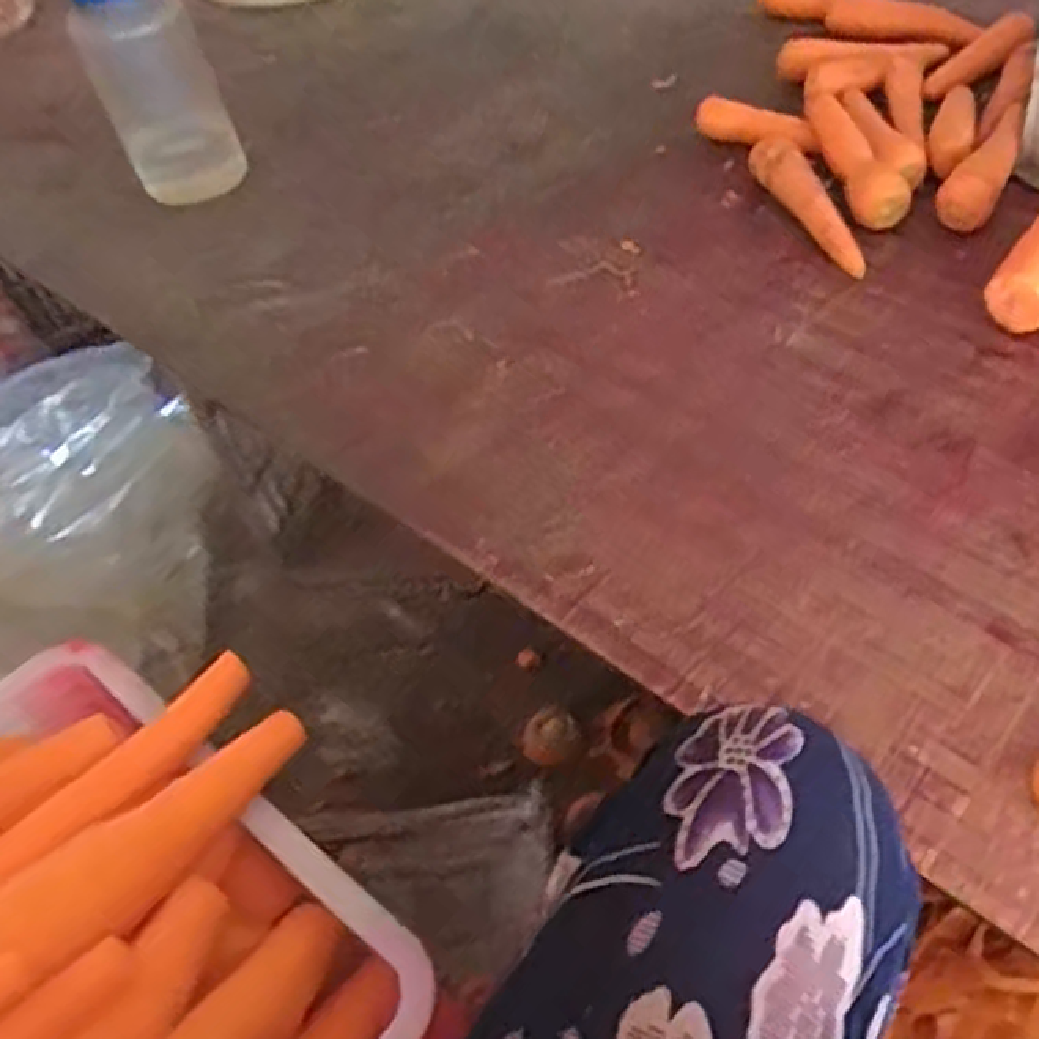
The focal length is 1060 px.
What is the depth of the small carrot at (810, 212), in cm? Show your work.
Edge pixels: (751, 148), (866, 272)
True size ≈ 11.9 cm
Size in pixels = sqrt((866 - 751)^2 + (272 - 148)^2) = 169 px
Depth = focal length * true size / size in pixels = 1060 * 11.9 / 169 = 74.6 cm
